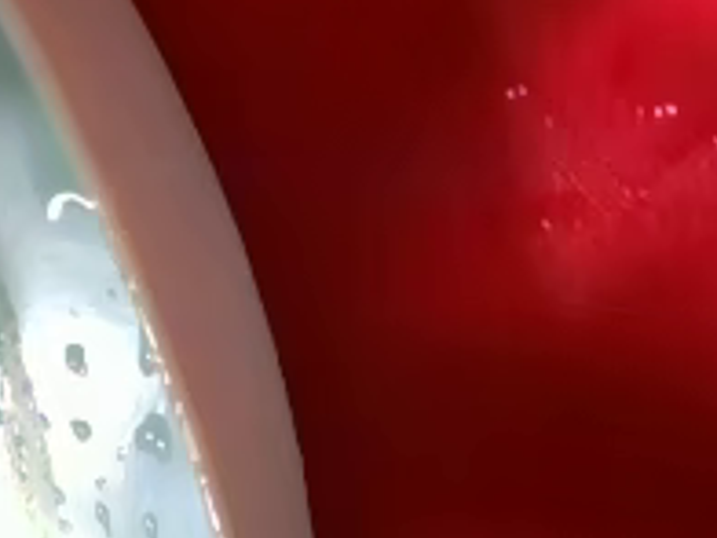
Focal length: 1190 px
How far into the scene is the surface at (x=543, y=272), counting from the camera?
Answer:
79 mm
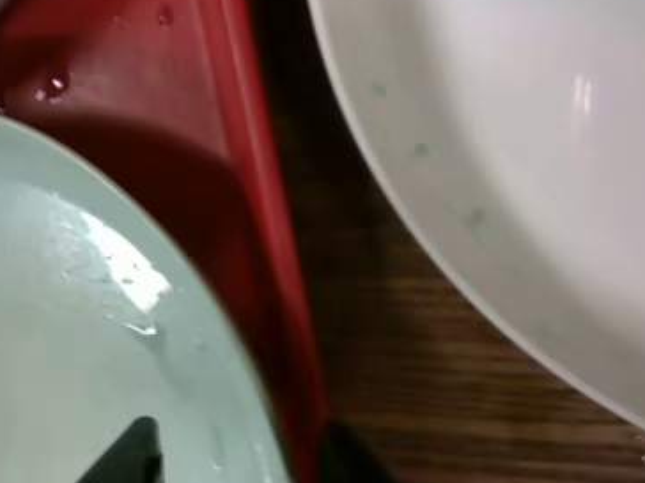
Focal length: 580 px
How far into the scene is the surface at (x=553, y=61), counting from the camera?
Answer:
104 mm
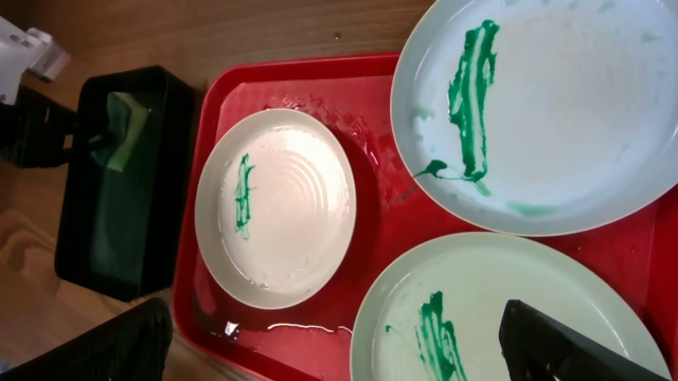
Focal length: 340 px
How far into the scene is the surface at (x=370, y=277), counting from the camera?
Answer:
285 mm
